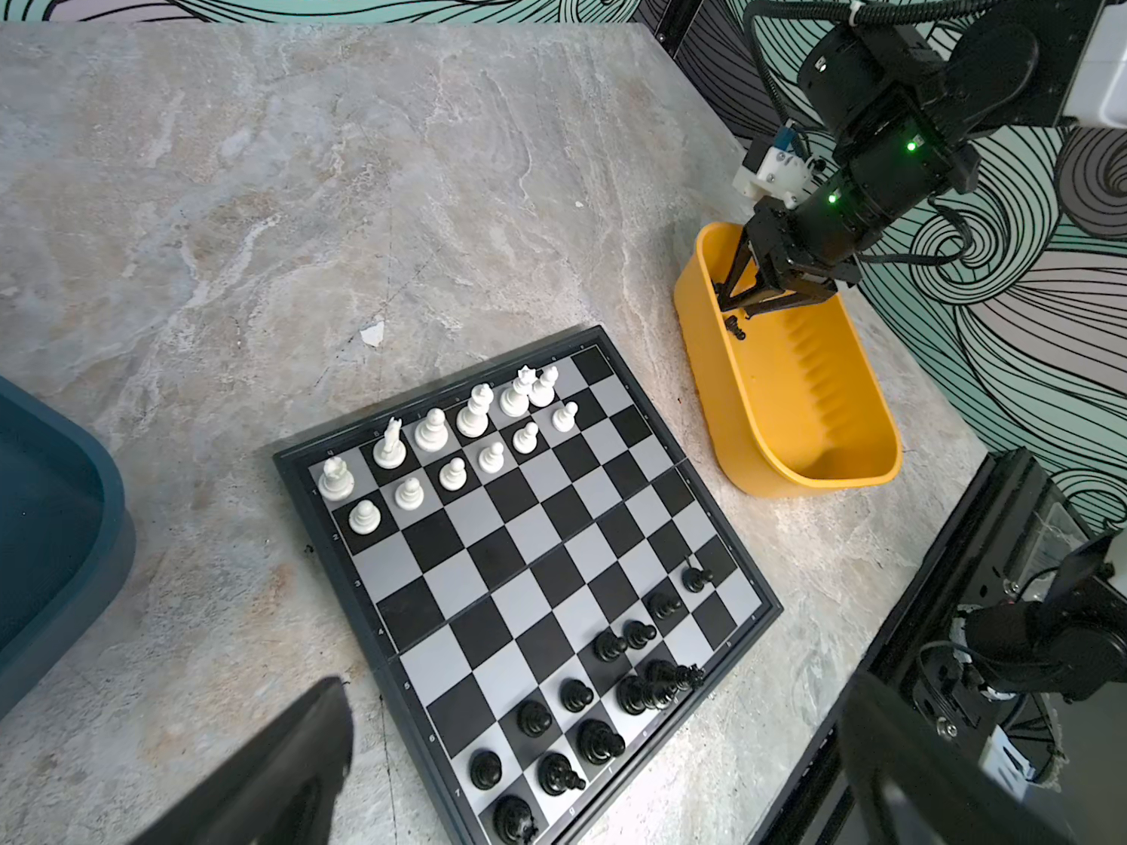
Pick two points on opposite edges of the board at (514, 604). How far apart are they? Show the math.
Real size ≈ 24.9 cm
Opposite edges: (372, 671), (719, 509)
Size in pixels = √((719 − 372)² + (671 − 509)²) = 383 px
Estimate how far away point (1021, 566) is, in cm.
53.2
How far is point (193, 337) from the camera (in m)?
0.317
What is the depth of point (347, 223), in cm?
39.6
